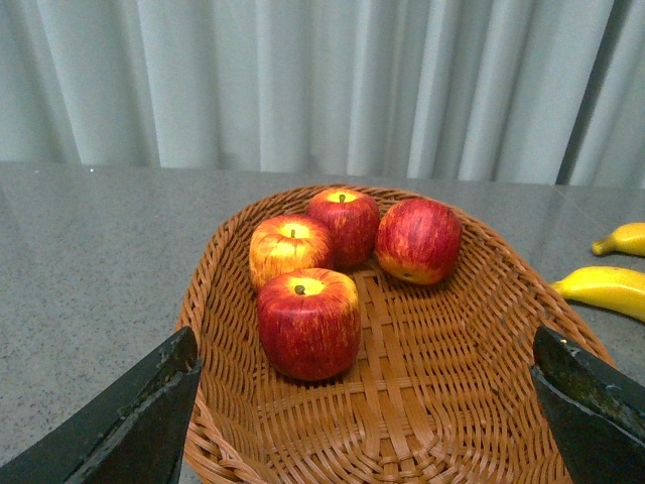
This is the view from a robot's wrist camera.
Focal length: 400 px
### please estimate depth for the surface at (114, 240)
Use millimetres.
444mm

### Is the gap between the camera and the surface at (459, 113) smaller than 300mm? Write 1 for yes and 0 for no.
0

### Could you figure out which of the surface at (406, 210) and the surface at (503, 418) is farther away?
The surface at (406, 210)

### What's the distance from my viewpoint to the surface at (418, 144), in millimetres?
632mm

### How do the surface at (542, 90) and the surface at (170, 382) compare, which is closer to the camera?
The surface at (170, 382)

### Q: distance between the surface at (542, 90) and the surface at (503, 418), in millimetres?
542mm

